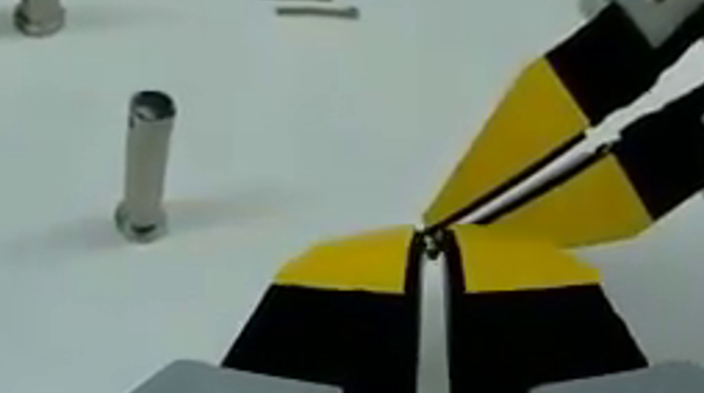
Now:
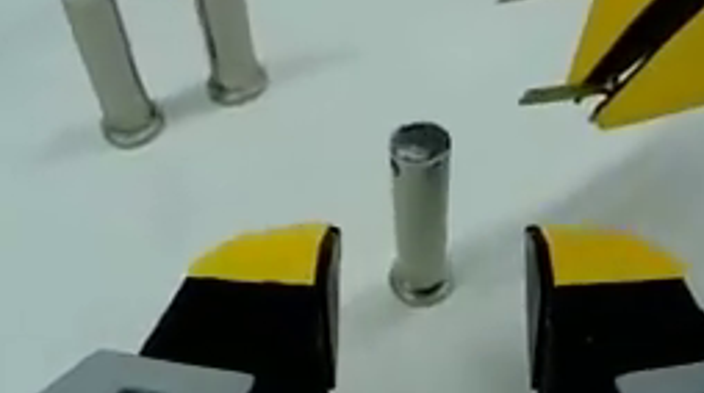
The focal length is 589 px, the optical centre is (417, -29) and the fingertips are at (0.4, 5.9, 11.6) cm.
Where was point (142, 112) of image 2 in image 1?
out of view
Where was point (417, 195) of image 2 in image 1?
[143, 149]
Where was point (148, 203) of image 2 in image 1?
out of view
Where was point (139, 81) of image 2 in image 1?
out of view
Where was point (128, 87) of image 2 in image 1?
out of view
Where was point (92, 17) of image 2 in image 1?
out of view
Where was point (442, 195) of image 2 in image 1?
[163, 153]
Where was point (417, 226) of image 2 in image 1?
[140, 175]
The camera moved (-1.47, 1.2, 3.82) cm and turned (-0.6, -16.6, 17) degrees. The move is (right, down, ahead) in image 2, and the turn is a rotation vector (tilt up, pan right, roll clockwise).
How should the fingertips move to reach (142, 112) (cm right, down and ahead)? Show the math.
In image 1: out of view, so can't triangulate
Estimated depth ≈ 20.2 cm
Right of the camera ≈ -10.5 cm
Down from the camera ≈ 5.4 cm
From the fingertips = (right, down, depth) − fingertips = (-10.5, 5.4, 20.2) − (0.4, 5.9, 11.6) = (-10.9, -0.5, 8.6) cm
Would the fingertips close on that exact spot? no
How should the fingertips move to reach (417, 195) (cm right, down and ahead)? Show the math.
In image 1: (143, 149)
Lens distortion: too large to triangulate
Estimated depth ≈ 12.9 cm
Right of the camera ≈ 0.0 cm
Down from the camera ≈ 5.2 cm
From the fingertips = (right, down, depth) − fingertips = (0.0, 5.2, 12.9) − (0.4, 5.9, 11.6) = (-0.4, -0.7, 1.3) cm
Would the fingertips close on that exact spot? maybe
